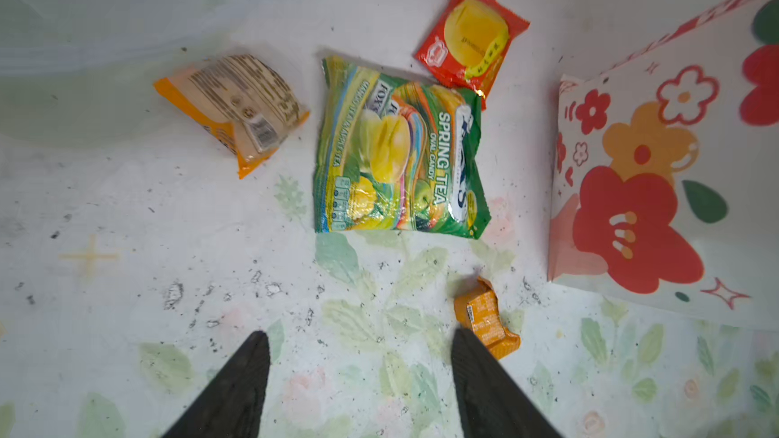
Checking alignment with the green packet at 396,177: does the arm go left or right?
Answer: right
Checking alignment with the snack packet at 465,47: does the arm go left or right?
Answer: right
Checking alignment with the orange packet at 477,305: does the arm go left or right?
Answer: right
How much should the hand move up or down, in its own frame, to line up with the snack packet at 465,47? Roughly is fine. Spell it out.
Answer: six centimetres up
